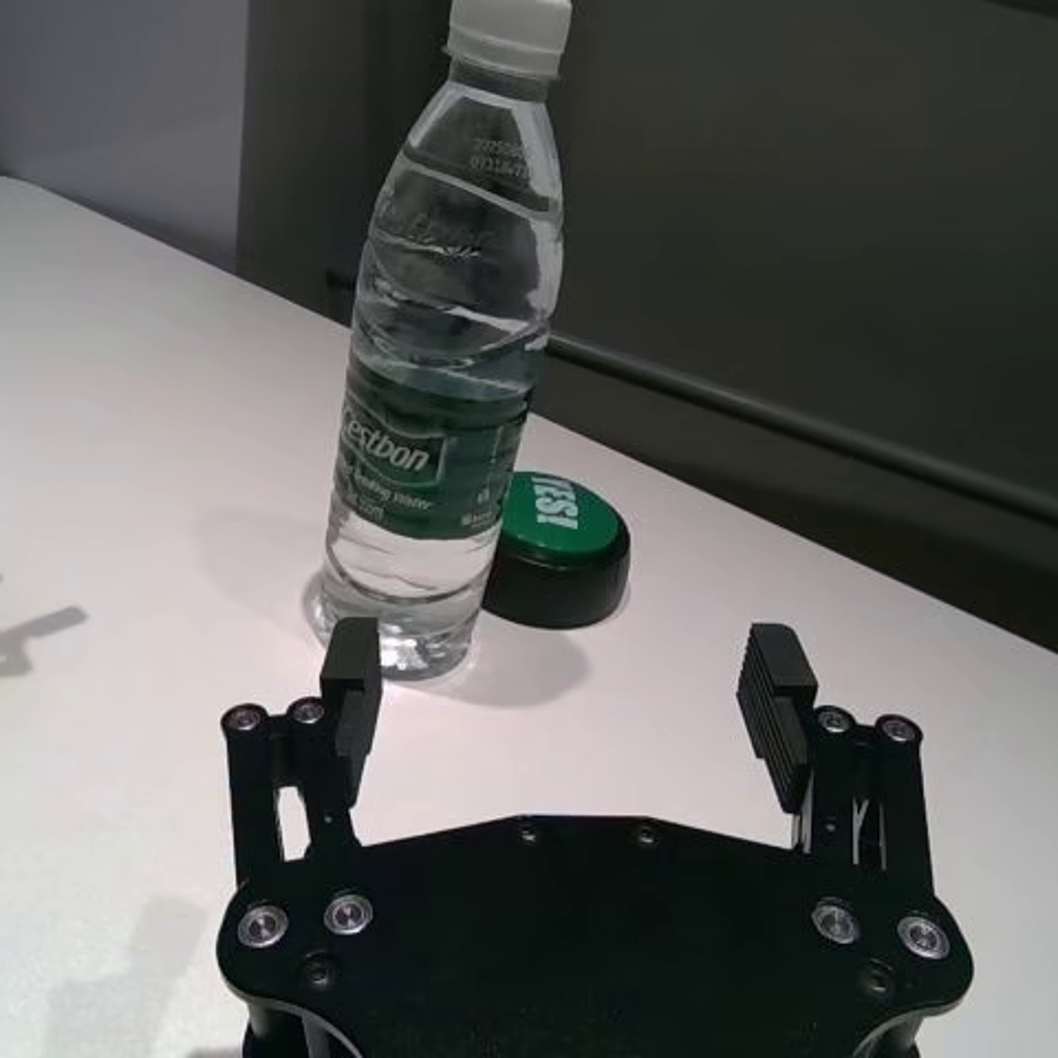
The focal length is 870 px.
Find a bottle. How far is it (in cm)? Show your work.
Location: (437, 375)
Opposite edges: (351, 316), (542, 352)
Size in pixels = √((542 - 351)² + (352 - 316)²) = 194 px
True size ≈ 5.9 cm
Distance from the camera = focal length × true size / size in pixels = 870 × 5.9 / 194 = 26.5 cm
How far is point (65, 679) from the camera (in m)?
0.293
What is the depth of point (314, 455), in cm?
45.7
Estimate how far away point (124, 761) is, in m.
0.271
